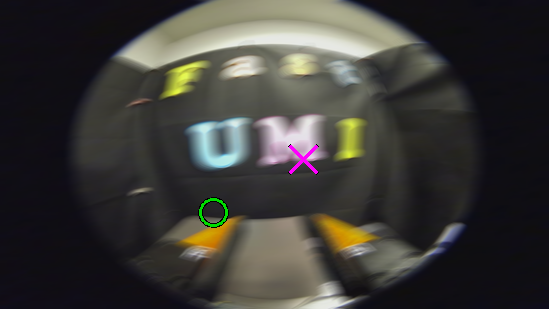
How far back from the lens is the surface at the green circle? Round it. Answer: About 76 cm
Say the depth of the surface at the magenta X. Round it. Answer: About 81 cm
